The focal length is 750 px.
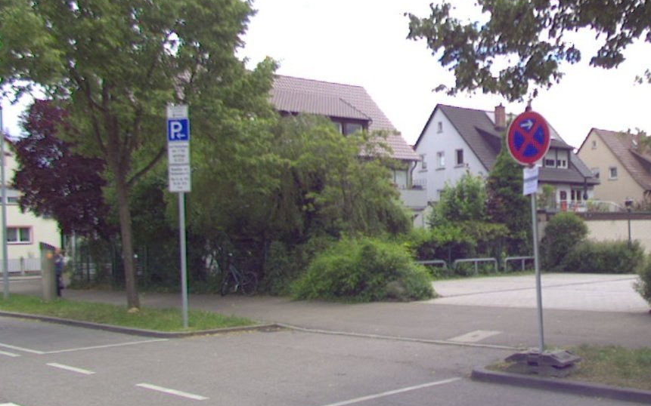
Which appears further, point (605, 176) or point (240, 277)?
point (605, 176)

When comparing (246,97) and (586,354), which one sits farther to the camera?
(246,97)

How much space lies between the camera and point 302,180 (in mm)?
20869

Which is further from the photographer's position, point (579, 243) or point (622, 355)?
point (579, 243)

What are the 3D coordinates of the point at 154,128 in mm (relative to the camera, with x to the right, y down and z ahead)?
(-4315, -1854, 20878)

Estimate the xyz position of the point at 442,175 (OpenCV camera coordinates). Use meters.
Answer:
(8.52, -1.95, 54.04)

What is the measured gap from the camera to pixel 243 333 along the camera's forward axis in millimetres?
14631

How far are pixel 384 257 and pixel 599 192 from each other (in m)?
51.7

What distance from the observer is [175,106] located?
17372 mm

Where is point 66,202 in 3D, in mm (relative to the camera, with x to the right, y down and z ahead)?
(-8871, 43, 28661)

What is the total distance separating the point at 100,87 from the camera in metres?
19.9

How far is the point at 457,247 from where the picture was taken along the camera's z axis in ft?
82.5

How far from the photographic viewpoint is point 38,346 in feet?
46.2

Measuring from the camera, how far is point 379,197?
74.3 feet

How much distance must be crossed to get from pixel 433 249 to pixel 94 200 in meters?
12.5

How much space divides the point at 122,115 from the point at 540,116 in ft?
34.0

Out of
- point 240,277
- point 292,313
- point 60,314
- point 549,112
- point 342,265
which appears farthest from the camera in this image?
point 240,277

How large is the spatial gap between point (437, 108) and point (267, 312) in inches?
1537

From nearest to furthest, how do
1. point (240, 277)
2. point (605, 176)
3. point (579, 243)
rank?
point (240, 277) < point (579, 243) < point (605, 176)

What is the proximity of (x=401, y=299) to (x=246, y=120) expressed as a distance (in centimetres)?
670

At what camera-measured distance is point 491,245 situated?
88.2ft

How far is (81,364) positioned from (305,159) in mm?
8637

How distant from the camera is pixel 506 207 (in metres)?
27.4
